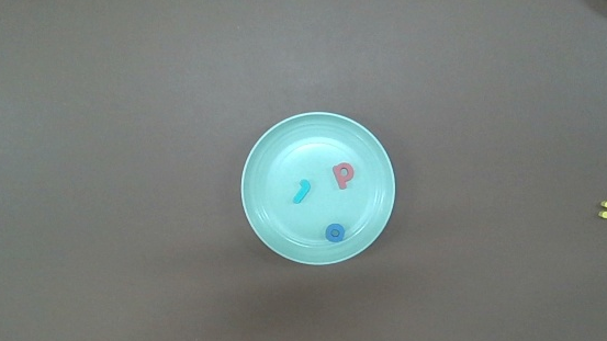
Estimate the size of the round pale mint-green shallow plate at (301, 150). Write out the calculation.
True size ≈ 19.7 cm
Edge pixels: (318, 112), (318, 264)
Size in pixels = 264 - 112 = 152 px
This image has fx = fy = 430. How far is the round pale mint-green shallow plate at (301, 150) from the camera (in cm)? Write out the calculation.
Distance = focal length * true size / size in pixels = 430 * 19.7 / 152 = 55.7 cm
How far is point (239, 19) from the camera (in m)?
0.536
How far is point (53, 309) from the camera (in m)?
0.597
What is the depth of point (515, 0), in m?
0.534
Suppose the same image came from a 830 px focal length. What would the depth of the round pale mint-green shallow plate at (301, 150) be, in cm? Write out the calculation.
Distance = focal length * true size / size in pixels = 830 * 19.7 / 152 = 107.6 cm
